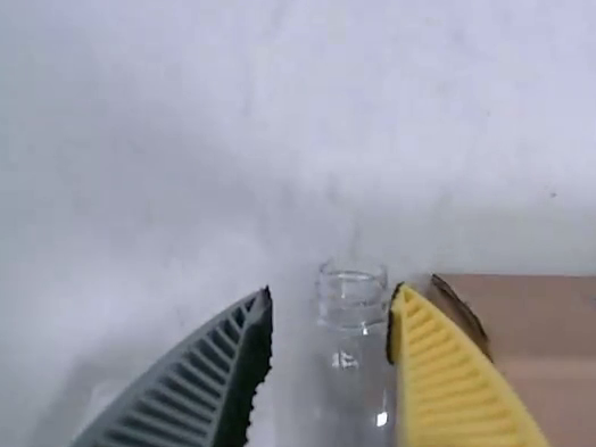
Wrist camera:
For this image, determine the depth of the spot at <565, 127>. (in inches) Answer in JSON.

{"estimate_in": 5.7}

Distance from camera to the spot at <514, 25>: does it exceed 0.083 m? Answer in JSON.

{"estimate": true}

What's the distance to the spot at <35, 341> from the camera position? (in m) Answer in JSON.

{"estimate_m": 0.160}

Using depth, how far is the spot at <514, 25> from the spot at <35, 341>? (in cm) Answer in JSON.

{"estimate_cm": 16.8}

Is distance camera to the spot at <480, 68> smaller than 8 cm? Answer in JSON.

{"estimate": false}

